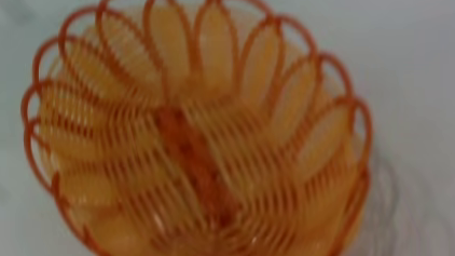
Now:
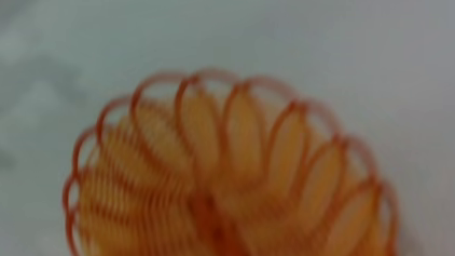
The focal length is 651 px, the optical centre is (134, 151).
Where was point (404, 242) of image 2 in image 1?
[375, 159]
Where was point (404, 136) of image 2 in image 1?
[380, 53]
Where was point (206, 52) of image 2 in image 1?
out of view
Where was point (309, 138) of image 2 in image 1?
[284, 53]
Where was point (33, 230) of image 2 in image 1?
out of view
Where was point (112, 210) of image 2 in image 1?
[76, 123]
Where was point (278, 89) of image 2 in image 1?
[253, 4]
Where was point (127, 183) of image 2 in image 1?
[92, 95]
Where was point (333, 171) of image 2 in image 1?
[307, 83]
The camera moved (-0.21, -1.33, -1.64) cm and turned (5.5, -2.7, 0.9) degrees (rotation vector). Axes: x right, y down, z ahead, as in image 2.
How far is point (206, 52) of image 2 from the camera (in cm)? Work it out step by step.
Match in image 1: out of view, so can't triangulate
Depth ≈ 47.5 cm
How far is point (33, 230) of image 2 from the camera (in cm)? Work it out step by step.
Match in image 1: out of view, so can't triangulate
Depth ≈ 39.7 cm
